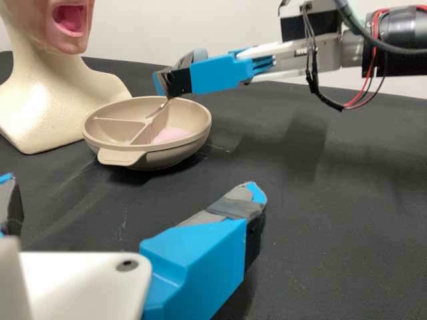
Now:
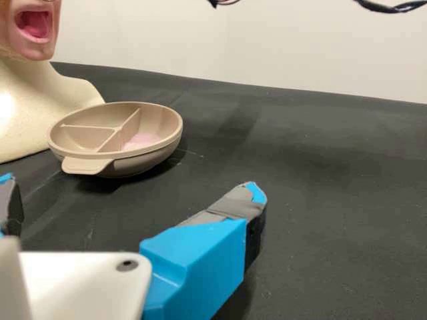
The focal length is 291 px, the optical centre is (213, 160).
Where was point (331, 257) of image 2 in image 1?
[364, 255]
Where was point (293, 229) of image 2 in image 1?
[325, 226]
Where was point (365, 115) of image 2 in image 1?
[395, 112]
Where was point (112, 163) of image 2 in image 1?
[145, 156]
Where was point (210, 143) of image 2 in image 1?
[236, 138]
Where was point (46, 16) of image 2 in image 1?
[81, 10]
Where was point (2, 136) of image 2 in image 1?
[37, 127]
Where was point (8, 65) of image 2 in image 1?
[43, 59]
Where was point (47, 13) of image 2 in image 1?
[81, 7]
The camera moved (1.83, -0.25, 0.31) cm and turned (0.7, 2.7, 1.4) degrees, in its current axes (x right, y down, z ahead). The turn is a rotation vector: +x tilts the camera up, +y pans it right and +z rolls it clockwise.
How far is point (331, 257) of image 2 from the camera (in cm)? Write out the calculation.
Same point in image 1: (364, 255)
Lens distortion: small
Without the rotation = (364, 255) rotated by (-0.7, -2.7, -1.4) degrees = (350, 253)
Shift in x = 350 − 331 = 19 px
Pixels from centre = 350 − 213 = 137 px
Depth = (focal length × move right − pixels from centre × move ahead) / shift = (291 × 1.83 − 137 × 0.31) / 19 = (532.53 − 42.47) / 19 = 490.06 / 19 = 25.8 cm
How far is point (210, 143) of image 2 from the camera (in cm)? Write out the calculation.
Same point in image 1: (236, 138)
Lens distortion: small
Without the rotation = (236, 138) rotated by (-0.7, -2.7, -1.4) degrees = (222, 141)
Shift in x = 222 − 210 = 12 px
Pixels from centre = 222 − 213 = 9 px
Depth = (focal length × move right − pixels from centre × move ahead) / shift = (291 × 1.83 − 9 × 0.31) / 12 = (532.53 − 2.79) / 12 = 529.74 / 12 = 44.1 cm
